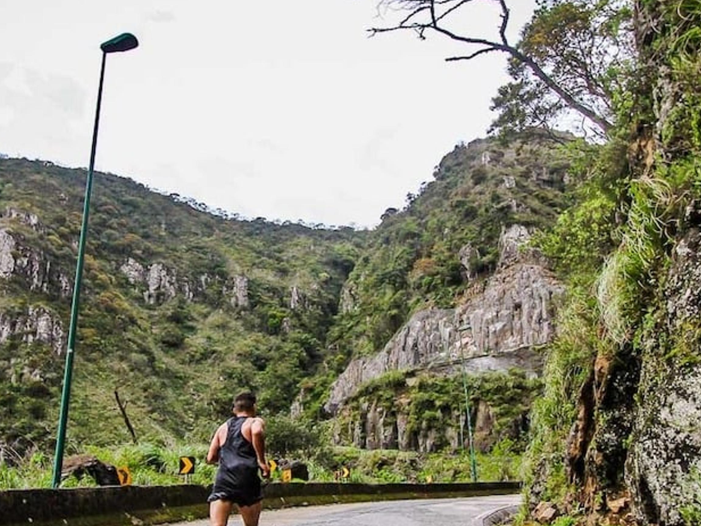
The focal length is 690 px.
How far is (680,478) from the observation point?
4.61m

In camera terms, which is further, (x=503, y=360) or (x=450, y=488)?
(x=503, y=360)

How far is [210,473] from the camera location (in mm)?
19040

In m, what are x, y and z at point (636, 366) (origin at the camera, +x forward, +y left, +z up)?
(6.56, -2.68, -0.98)

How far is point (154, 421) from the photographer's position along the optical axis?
62008mm

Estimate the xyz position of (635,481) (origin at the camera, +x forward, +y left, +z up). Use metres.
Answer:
(5.19, -2.14, -1.65)

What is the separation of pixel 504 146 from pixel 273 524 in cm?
1445

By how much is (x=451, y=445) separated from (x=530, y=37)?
4727cm

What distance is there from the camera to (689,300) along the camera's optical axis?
5.46 m

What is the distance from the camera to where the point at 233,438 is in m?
5.65

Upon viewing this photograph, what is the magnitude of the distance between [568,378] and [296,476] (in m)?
16.9

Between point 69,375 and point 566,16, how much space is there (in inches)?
559

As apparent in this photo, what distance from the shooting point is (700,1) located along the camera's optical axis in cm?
647

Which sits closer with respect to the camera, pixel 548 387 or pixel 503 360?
pixel 548 387

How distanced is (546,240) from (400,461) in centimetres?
3815

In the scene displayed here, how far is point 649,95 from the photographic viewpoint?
888cm

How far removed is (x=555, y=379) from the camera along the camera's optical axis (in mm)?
10168

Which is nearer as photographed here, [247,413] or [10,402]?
[247,413]

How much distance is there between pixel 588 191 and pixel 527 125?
1070 centimetres

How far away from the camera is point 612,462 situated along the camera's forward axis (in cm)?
667

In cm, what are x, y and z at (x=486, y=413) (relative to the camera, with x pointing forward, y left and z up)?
(6014, -1186, -1321)

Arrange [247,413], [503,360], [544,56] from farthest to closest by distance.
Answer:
[503,360]
[544,56]
[247,413]

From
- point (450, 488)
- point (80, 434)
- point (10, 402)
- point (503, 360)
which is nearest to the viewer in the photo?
point (450, 488)
